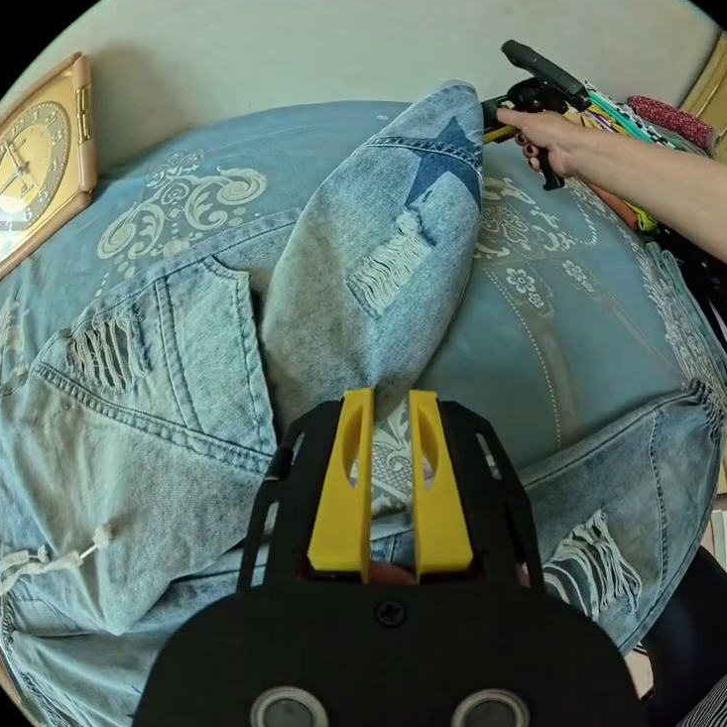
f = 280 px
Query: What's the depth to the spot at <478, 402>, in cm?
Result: It's 21.6 cm away.
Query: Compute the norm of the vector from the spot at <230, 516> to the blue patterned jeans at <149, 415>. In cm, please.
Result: Best guess: 11.2 cm.
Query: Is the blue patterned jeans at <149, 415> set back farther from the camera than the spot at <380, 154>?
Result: No.
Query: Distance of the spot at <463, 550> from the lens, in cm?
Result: Around 5.6 cm.
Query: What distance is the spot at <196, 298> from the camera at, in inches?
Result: Depth: 9.4 in.
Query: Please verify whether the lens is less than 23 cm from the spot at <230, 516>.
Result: Yes.
